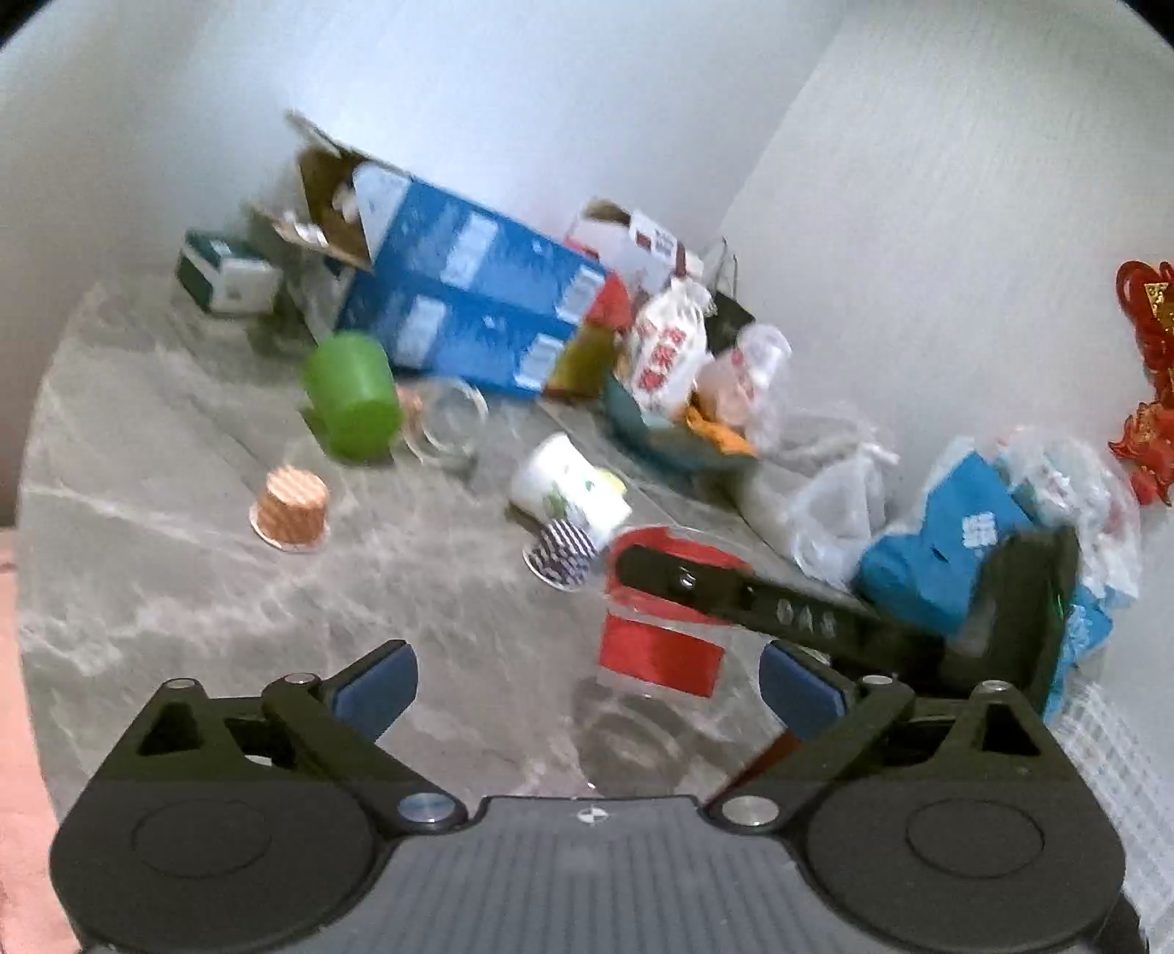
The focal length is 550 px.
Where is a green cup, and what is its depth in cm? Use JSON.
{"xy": [353, 397], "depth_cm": 35.8}
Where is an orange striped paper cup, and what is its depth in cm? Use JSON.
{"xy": [290, 507], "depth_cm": 26.6}
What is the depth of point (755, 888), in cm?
4.5
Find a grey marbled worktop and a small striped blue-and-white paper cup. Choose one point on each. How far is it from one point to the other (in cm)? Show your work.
Grey marbled worktop: at (184, 588), depth ≈ 21.1 cm
Small striped blue-and-white paper cup: at (562, 555), depth ≈ 37.6 cm
Difference in the image plane ≈ 17.8 cm
Depth difference = 37.6 − 21.1 = 16.5 cm
Distance = √(difference in the image plane² + depth difference²) = √(17.8² + 16.5²) = 24.3 cm
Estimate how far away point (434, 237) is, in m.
0.473
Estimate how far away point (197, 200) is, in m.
0.453
